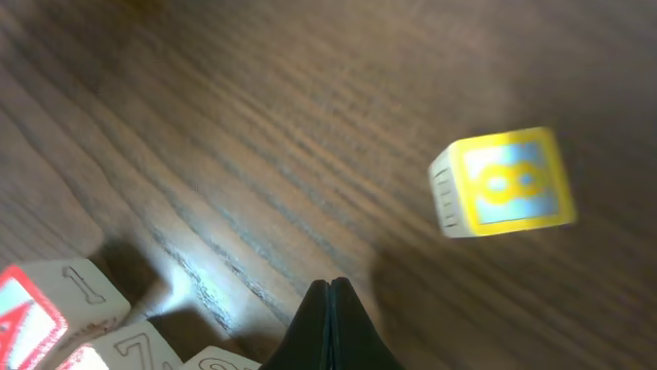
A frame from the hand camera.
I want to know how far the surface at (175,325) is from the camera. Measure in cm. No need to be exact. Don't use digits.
thirteen centimetres
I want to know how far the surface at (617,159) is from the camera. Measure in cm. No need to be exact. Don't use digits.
thirteen centimetres
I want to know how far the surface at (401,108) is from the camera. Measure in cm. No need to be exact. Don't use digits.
fourteen centimetres
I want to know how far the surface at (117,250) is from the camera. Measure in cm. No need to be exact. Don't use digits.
fourteen centimetres
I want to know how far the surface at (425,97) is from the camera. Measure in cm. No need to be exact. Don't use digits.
fourteen centimetres
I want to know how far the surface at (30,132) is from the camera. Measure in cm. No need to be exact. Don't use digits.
fifteen centimetres
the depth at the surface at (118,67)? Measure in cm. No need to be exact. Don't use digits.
fifteen centimetres
